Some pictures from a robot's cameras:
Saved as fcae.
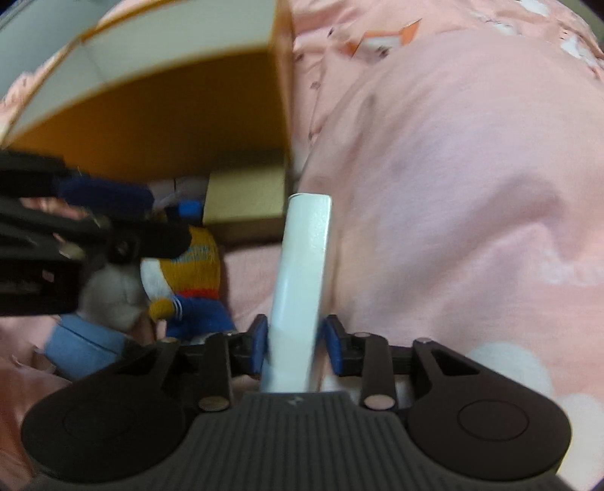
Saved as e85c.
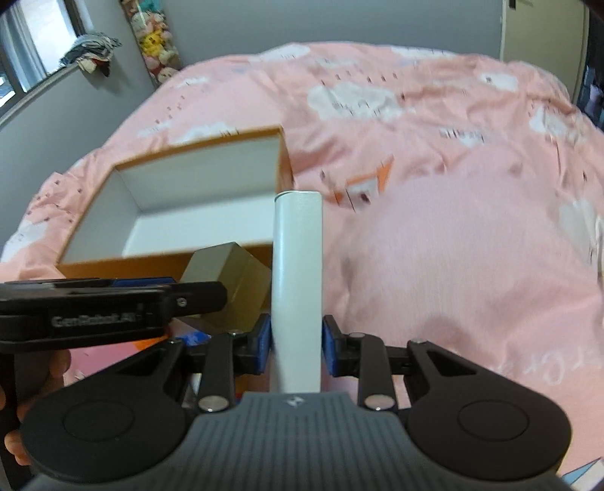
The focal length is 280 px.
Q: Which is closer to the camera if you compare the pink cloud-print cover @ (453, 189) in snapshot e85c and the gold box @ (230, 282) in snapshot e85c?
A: The gold box
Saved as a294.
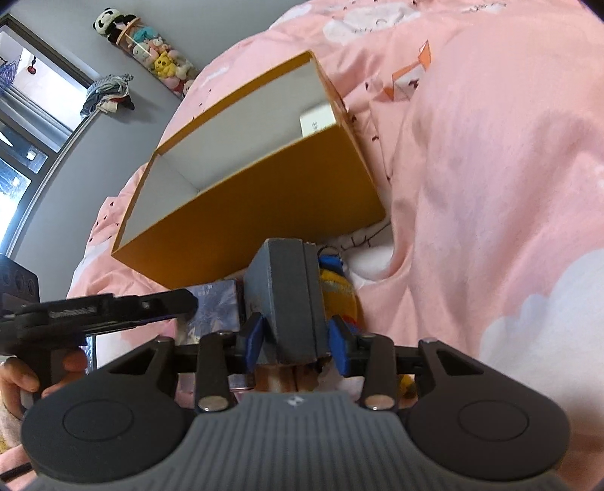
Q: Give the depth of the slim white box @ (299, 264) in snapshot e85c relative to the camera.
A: 13.4 centimetres
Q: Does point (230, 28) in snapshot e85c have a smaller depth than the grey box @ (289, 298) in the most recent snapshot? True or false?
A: False
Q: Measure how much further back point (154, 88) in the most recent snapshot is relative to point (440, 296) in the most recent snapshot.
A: 153.4 centimetres
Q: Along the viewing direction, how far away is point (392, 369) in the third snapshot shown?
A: 7.2 centimetres
